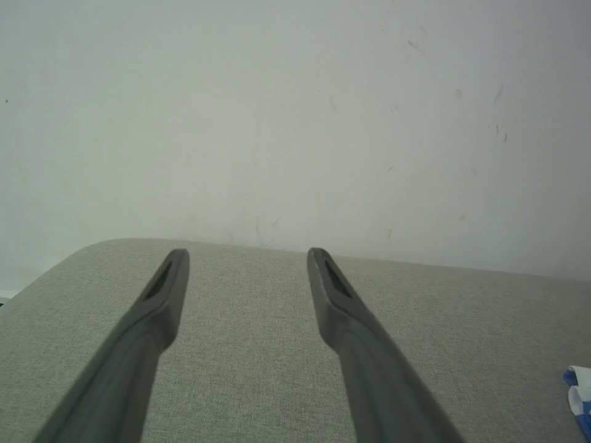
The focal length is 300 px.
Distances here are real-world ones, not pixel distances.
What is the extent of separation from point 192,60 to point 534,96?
0.564m

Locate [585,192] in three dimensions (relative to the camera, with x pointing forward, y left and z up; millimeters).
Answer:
(585, -519, 53)

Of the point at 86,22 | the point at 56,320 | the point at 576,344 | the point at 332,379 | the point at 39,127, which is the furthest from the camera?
the point at 39,127

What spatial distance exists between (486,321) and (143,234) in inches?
24.47

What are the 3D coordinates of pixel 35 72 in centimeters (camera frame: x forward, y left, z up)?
(49.3, 48.0, 27.8)

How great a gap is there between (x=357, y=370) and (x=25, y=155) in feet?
2.548

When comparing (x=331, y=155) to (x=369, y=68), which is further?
(x=331, y=155)

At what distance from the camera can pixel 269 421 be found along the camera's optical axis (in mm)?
226

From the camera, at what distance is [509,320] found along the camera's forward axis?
366 millimetres

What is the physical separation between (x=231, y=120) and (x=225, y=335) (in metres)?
0.384

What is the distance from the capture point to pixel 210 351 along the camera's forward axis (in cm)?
27.5

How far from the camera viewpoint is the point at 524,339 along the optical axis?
33.6cm

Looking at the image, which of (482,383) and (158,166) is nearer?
(482,383)

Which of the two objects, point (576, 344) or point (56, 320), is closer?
point (56, 320)

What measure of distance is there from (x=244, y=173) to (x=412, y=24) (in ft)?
1.196

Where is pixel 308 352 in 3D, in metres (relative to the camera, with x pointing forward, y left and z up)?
(0.285, -0.011, -0.120)

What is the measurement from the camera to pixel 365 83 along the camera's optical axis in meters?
0.510

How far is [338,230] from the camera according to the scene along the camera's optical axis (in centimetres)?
62.6

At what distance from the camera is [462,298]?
1.306 ft

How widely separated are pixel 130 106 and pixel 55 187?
266mm

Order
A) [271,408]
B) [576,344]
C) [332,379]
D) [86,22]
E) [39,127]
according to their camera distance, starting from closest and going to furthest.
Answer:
[271,408] → [332,379] → [576,344] → [86,22] → [39,127]

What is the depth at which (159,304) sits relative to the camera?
0.073 m

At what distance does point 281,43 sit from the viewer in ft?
1.590
